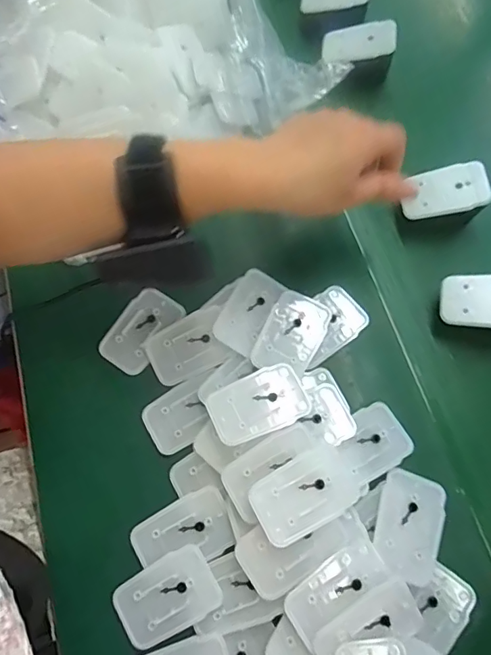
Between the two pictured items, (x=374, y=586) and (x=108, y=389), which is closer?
(x=374, y=586)

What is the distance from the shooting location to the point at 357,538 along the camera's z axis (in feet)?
1.047

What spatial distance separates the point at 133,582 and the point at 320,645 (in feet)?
0.419

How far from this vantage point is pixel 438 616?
0.319 metres

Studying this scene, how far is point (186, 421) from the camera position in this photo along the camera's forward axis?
0.369 m

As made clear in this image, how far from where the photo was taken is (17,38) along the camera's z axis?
0.409 meters

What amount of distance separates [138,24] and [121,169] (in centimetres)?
25.0

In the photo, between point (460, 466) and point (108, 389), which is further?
point (460, 466)

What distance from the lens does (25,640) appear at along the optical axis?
0.226 m

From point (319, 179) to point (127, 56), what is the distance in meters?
0.245

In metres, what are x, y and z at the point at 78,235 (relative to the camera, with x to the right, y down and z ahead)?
(-0.103, -0.057, 0.297)

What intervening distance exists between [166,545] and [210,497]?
4.4cm

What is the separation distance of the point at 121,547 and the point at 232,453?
160 millimetres

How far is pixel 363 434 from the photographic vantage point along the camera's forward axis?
355mm

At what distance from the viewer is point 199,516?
338 mm

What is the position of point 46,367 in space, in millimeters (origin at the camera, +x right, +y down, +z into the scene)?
(-169, 34, 410)

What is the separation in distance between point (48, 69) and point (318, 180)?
0.922ft

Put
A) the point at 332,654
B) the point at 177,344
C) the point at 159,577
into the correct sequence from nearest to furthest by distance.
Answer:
the point at 332,654
the point at 159,577
the point at 177,344

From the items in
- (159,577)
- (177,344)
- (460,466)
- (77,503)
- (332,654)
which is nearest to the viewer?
(332,654)

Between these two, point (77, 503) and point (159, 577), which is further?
point (77, 503)

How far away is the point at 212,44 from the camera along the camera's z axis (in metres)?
0.463

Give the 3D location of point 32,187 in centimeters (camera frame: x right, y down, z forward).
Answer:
(-11.9, -7.8, 27.0)

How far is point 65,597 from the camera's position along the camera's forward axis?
398mm
